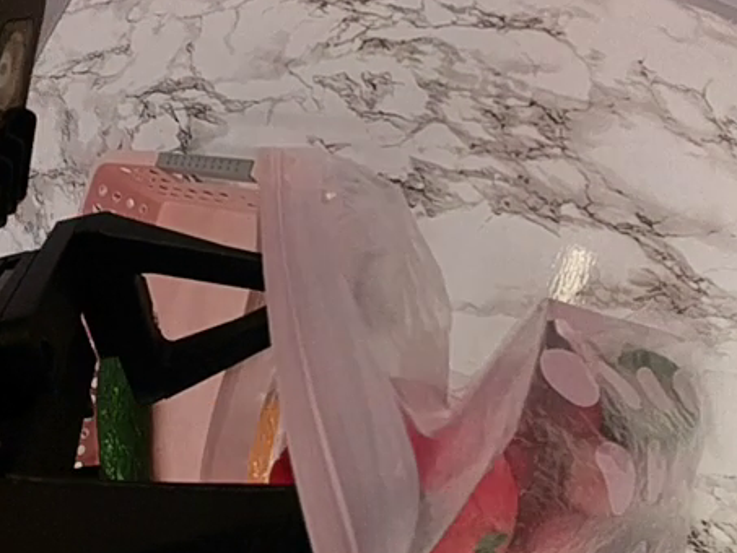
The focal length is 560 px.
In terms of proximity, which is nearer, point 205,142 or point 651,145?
point 651,145

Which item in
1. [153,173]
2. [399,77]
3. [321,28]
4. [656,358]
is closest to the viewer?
[656,358]

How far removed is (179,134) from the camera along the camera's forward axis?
0.470 metres

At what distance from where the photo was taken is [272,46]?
461mm

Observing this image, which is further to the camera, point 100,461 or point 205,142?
point 205,142

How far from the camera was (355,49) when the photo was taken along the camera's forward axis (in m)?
0.435

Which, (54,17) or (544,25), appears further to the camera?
(54,17)

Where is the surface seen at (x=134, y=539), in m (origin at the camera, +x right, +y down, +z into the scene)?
(-0.033, 0.038, 0.069)

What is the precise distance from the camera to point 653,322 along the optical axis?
32.9cm

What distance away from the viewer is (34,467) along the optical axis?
107 mm

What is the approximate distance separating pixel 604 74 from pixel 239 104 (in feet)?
0.970

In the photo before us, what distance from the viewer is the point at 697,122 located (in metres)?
0.345

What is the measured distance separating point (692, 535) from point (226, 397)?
0.337m

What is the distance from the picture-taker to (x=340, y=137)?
1.382 ft

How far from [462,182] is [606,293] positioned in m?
0.124

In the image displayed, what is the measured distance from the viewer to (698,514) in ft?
0.965

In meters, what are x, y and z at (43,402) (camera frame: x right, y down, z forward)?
(-0.078, 0.030, 0.117)

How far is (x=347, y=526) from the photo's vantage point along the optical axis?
8.1 centimetres

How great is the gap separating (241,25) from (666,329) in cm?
43.4

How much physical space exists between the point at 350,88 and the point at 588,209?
0.203m

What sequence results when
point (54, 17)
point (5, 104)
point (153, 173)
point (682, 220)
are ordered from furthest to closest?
1. point (54, 17)
2. point (153, 173)
3. point (682, 220)
4. point (5, 104)

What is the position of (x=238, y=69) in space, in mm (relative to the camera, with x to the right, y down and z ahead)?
(-113, -185, 466)

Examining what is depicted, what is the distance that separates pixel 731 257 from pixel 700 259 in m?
0.023
